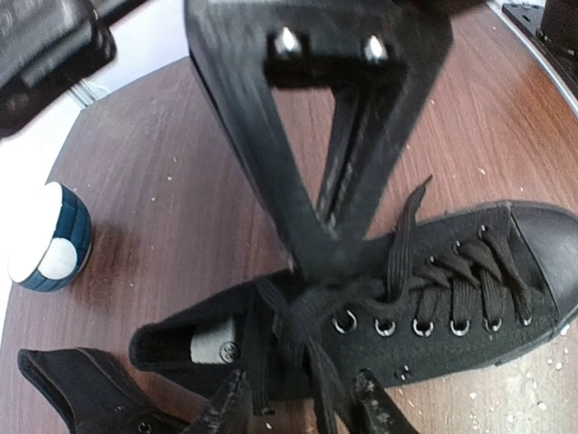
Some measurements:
Need depth of the blue-and-white bowl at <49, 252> from the camera. (in cm) Round it.
=> I'd say 20 centimetres.
Before approaching the shoe at <472, 287>, how far must I move horizontally and vertically to be lined up in cm? Round it.
=> Move 7 centimetres right and 2 centimetres up to align with the shoe at <472, 287>.
Advance the TCP 1 centimetre along its approach direction: would it remain short of the shoe at <472, 287>? Yes or no?
=> Yes.
Is the blue-and-white bowl on the gripper's right or left side?
=> Left for the blue-and-white bowl.
